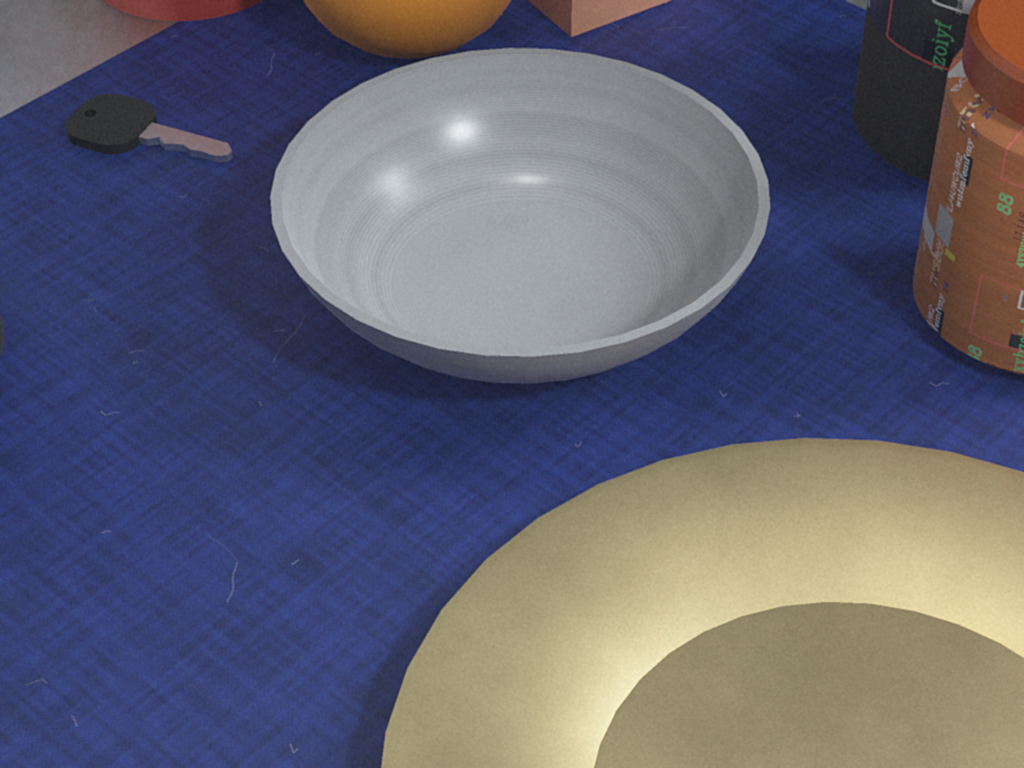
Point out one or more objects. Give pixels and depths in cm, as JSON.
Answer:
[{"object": "bowl", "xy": [520, 212], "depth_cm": 59.4}]

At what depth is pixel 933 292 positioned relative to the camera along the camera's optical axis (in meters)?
0.547

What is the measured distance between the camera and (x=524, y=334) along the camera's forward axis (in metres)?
0.555

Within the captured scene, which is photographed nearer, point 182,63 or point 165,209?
point 165,209

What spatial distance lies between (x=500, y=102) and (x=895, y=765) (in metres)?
0.243

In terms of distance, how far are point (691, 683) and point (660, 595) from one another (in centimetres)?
2.4

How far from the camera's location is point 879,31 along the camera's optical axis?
0.598 m

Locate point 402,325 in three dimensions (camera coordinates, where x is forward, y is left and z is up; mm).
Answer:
(555, 30, 16)

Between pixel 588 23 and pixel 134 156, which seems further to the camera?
pixel 588 23

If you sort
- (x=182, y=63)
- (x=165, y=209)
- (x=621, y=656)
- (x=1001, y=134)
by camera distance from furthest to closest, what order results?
1. (x=182, y=63)
2. (x=165, y=209)
3. (x=1001, y=134)
4. (x=621, y=656)

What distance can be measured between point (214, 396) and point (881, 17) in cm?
22.6

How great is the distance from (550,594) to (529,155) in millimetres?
172

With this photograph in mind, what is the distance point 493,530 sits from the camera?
507 mm

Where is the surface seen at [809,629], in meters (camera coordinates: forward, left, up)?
(0.478, -0.071, -0.058)

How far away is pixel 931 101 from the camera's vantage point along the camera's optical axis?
23.30 inches

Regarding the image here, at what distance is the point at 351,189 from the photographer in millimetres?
579

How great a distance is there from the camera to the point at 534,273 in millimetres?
574

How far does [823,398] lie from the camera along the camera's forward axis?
54.1cm
